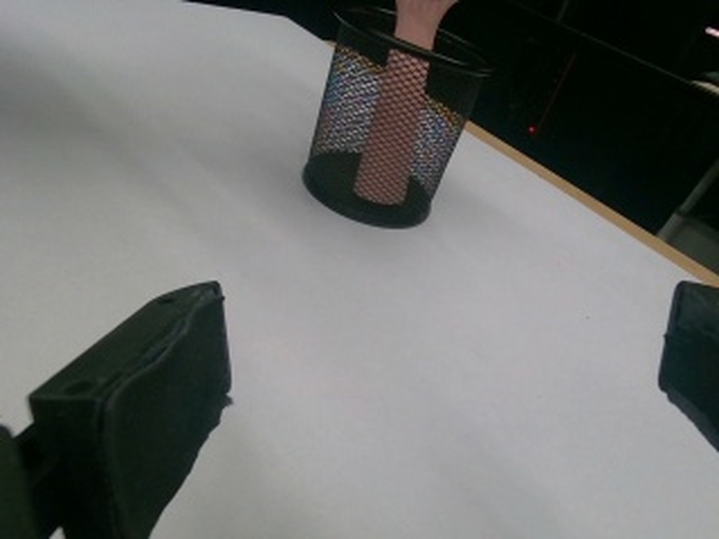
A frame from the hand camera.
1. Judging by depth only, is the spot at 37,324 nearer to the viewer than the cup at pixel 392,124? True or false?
True
